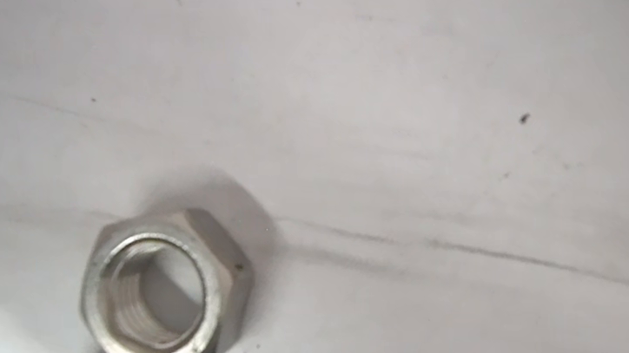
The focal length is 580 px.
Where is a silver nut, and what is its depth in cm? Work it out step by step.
Location: (150, 347)
Edges: (82, 310), (251, 274)
Apparent span = sqrt((251 - 82)^2 + (310 - 274)^2) = 173 px
Actual span ≈ 2.7 cm
Depth = focal length * actual span / apparent span = 580 * 2.7 / 173 = 9.1 cm
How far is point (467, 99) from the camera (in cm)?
9.8
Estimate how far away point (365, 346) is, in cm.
10.1
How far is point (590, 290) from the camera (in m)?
0.098
